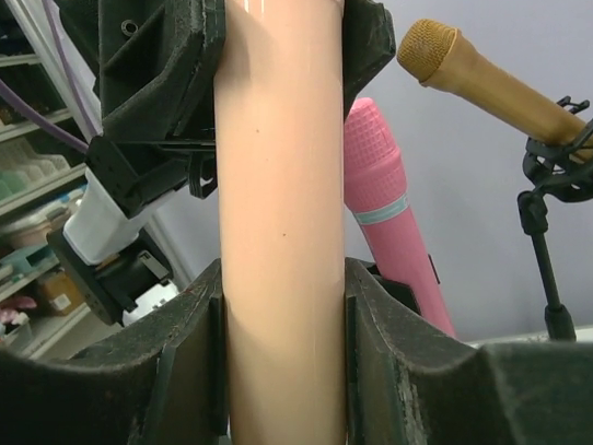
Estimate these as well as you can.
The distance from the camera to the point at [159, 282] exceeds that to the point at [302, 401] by 41 cm.
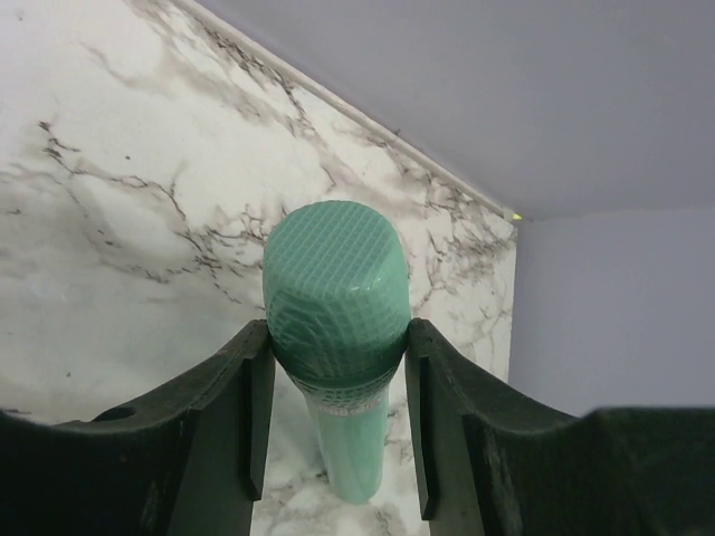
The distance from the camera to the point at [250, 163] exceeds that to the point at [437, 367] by 14 cm.
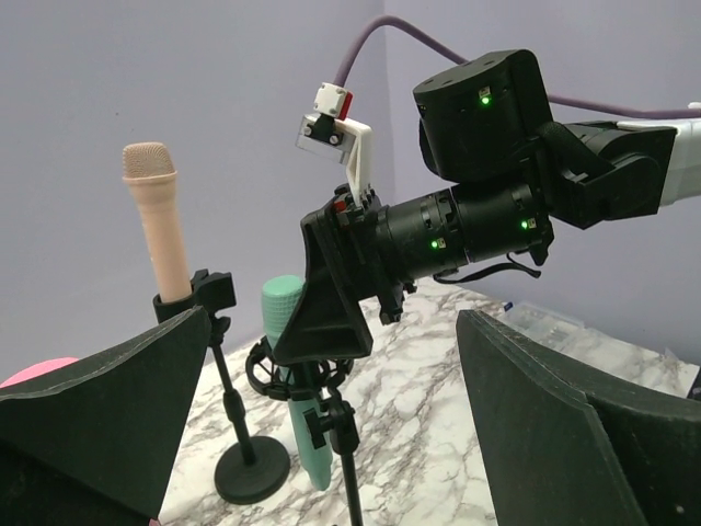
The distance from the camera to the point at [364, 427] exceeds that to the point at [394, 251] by 40 cm.
